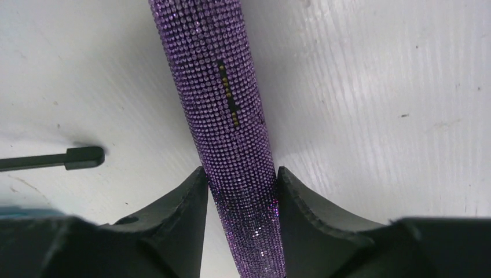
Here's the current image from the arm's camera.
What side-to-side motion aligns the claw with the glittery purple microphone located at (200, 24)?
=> left: 1.7 centimeters
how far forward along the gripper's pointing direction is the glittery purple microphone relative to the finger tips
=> 1.5 centimeters
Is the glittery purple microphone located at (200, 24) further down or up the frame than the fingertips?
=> up
